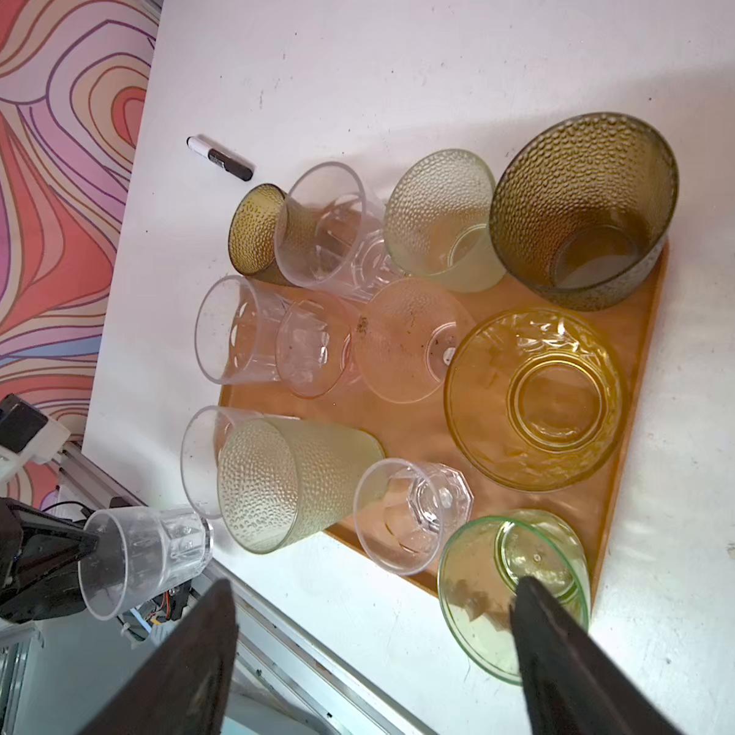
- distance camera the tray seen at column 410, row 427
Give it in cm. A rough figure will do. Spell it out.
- thirty-three centimetres
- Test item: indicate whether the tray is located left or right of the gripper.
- right
